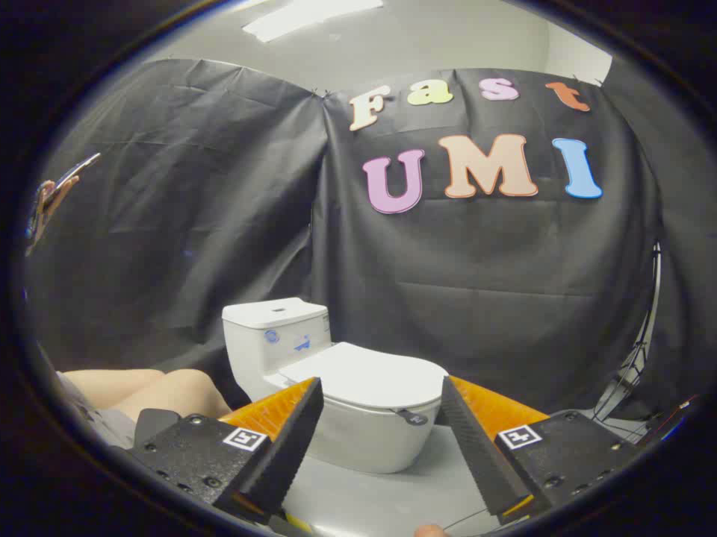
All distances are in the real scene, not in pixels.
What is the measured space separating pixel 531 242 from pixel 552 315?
303 millimetres

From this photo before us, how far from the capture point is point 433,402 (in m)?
0.432

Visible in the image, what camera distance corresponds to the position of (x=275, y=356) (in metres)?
0.625

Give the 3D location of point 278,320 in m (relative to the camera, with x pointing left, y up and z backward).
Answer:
(0.236, -0.171, -0.663)

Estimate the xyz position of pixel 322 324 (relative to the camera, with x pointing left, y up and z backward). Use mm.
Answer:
(135, -233, -850)

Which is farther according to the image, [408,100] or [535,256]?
[408,100]

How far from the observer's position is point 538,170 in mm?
653

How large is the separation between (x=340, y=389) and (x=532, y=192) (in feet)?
3.165

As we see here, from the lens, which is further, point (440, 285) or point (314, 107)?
point (314, 107)

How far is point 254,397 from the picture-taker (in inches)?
24.30

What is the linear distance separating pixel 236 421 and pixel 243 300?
0.774 metres

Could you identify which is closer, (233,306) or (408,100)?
(233,306)

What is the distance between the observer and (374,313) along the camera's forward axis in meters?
0.932

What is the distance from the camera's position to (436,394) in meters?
0.447

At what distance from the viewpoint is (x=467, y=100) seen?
79.6cm

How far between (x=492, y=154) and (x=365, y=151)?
59.1 cm

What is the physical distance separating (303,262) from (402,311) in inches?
18.40

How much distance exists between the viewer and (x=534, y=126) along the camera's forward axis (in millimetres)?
642

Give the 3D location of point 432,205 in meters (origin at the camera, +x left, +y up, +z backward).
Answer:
(-0.278, 0.279, -0.860)

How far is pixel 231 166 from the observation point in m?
0.761

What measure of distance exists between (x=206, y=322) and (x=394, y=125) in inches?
49.50
